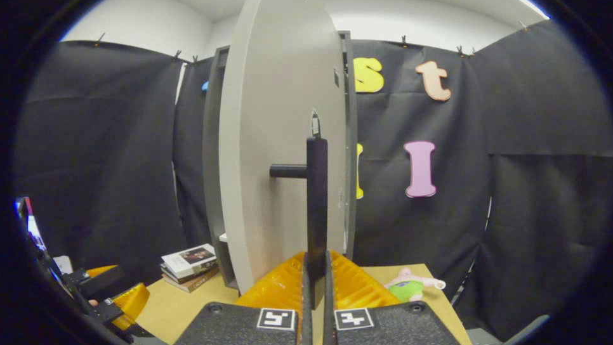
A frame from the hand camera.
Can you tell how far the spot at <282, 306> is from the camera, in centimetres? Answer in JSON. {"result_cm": 7.4}
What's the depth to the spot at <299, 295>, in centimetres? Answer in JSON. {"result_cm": 8.5}
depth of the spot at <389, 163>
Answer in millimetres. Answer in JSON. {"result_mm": 976}
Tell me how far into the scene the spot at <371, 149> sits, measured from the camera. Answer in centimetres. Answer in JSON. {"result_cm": 100.4}
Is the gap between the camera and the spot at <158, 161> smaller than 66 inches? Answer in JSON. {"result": true}
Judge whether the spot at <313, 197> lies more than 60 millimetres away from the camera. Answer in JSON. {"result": true}
